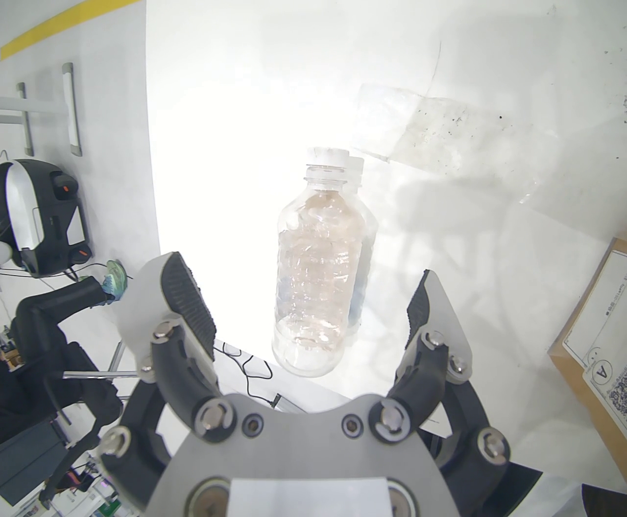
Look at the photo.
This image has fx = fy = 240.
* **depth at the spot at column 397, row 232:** 189 mm
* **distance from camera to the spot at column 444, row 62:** 144 mm
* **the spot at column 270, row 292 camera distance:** 261 mm
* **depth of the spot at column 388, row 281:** 205 mm
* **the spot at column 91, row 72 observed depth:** 1053 mm
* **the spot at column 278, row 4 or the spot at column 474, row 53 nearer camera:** the spot at column 474, row 53
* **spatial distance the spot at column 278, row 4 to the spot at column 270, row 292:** 253 mm
